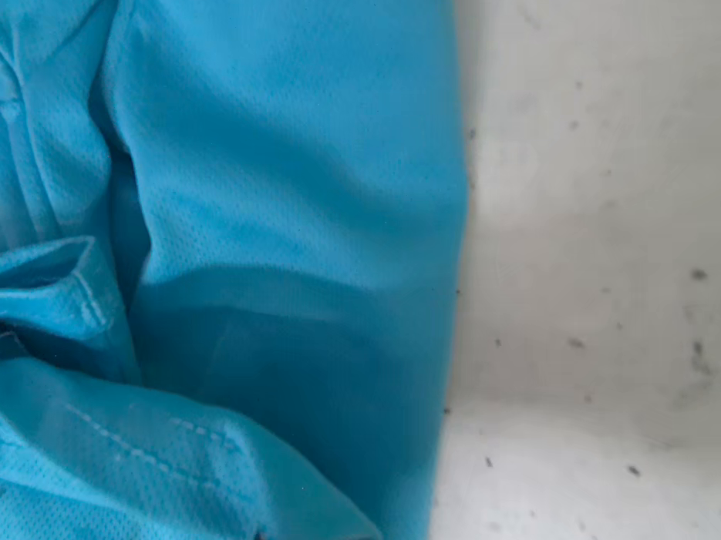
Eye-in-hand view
Between the spot at pixel (482, 508) and the spot at pixel (664, 152), the one closer to the camera is the spot at pixel (664, 152).
The z-distance from the camera to the spot at pixel (344, 138) is 11 cm.
The depth of the spot at pixel (430, 147) is 11 cm.
